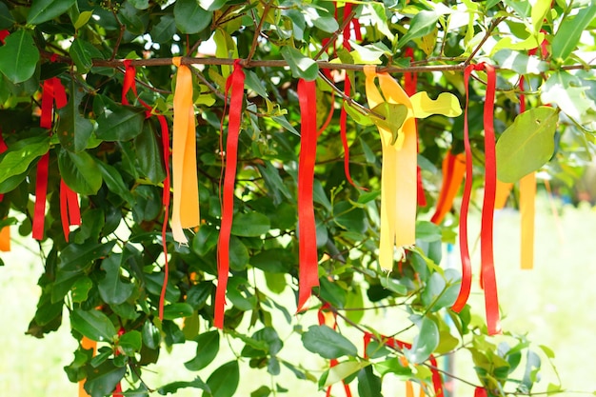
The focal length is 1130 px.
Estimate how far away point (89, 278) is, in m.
1.871
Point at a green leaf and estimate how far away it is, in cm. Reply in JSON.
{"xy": [526, 144], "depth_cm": 141.2}
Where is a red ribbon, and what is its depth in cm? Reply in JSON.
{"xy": [485, 209], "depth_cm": 143.4}
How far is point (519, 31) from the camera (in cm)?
160.6
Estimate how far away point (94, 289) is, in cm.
188.2
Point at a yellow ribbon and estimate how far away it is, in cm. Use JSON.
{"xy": [394, 169], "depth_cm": 147.9}
